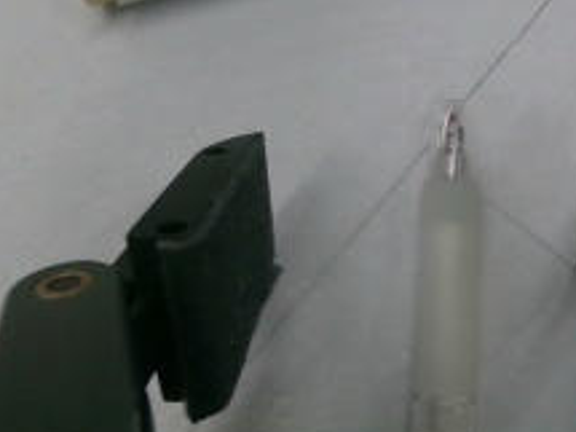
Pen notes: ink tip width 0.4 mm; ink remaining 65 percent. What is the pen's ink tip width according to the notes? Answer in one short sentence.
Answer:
The pen's ink tip width is 0.4 mm.
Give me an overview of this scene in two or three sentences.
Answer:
A dark gripper finger with holes in its top reaches in from the lower left, over a pale grey surface. A frosted pen points upward on the right, and thin dark lines run across the surface. Part of a yellowish object is cut off at the top left.
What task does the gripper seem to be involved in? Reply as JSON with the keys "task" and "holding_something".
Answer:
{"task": "possibly reaching for a pen on a pale surface", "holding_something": "unclear"}
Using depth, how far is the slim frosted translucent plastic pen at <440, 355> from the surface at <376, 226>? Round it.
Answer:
3 cm
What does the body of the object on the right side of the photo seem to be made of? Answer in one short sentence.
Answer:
It seems to be made of frosted, translucent plastic.
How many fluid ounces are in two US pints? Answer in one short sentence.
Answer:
Two US pints equal 32 US fluid ounces.
